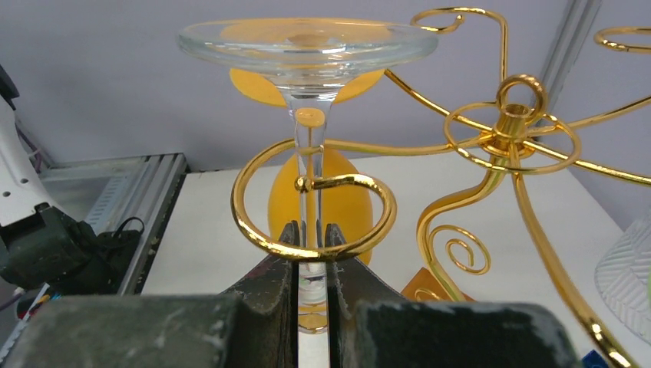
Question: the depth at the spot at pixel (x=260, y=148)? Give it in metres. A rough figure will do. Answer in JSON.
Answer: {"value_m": 0.70}

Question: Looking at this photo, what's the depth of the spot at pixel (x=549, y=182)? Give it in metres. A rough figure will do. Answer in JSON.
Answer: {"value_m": 0.56}

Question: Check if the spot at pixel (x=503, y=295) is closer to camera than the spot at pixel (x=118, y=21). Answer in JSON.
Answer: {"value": true}

